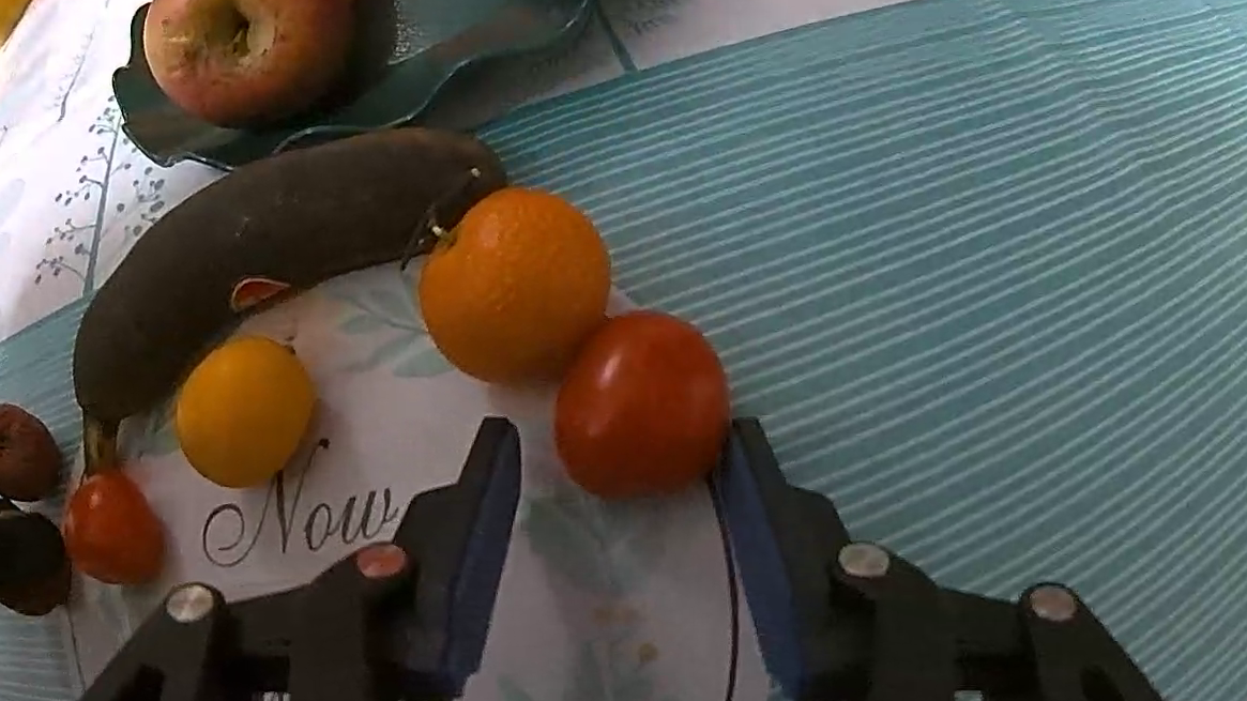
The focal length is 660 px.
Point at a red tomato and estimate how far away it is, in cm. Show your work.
Location: (643, 399)
Edge pixels: (632, 312), (649, 493)
Apparent span = √((649 - 632)² + (493 - 312)²) = 182 px
Real span ≈ 3.3 cm
Depth = focal length × real span / apparent span = 660 × 3.3 / 182 = 12.0 cm
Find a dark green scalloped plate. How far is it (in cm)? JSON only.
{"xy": [441, 9], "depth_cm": 20.6}
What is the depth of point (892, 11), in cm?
18.2
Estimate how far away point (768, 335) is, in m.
0.14
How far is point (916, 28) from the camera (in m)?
0.18
